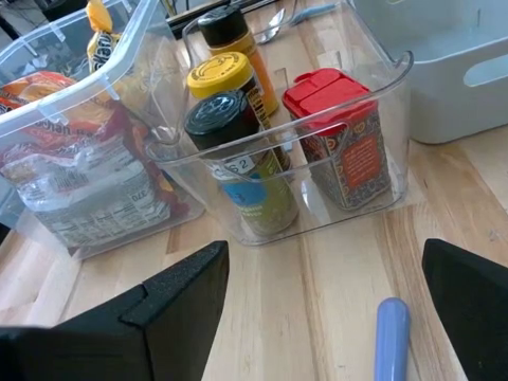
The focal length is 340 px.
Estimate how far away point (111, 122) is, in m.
0.228
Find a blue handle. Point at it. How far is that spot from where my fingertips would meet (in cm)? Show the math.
Where the fingertips would meet: at (327, 254), depth ≈ 11.0 cm
Blue handle: at (392, 338), depth ≈ 19.3 cm
Forward = object depth - fingertip depth = 19.3 - 11.0 = 8.3 cm
Right of the fingertips ≈ 4.5 cm
Down from the fingertips ≈ 6.2 cm
Straight-line distance = √(forward² + right² + down²) = √(8.3² + 4.5² + 6.2²) = 11.3 cm
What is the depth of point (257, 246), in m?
0.278
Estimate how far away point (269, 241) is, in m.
0.276
